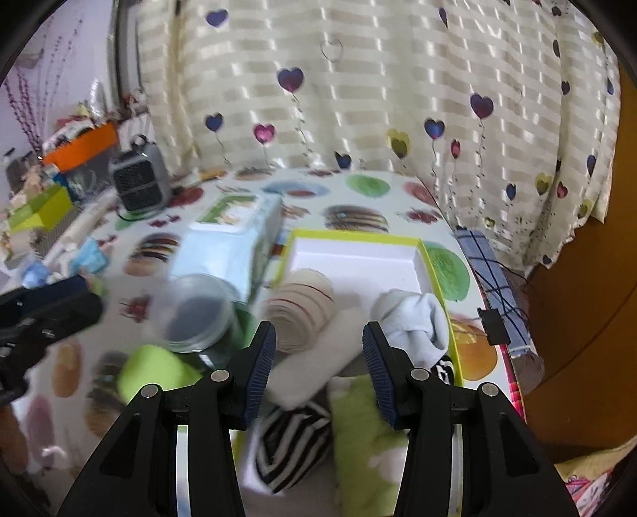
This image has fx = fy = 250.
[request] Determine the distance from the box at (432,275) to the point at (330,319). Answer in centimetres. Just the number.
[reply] 11.8
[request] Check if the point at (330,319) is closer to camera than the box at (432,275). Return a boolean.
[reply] True
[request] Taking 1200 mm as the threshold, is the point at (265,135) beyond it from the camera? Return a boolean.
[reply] False
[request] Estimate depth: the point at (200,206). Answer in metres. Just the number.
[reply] 0.395
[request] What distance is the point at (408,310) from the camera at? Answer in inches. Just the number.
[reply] 6.4
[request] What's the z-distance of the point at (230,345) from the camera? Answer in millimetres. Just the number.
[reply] 179
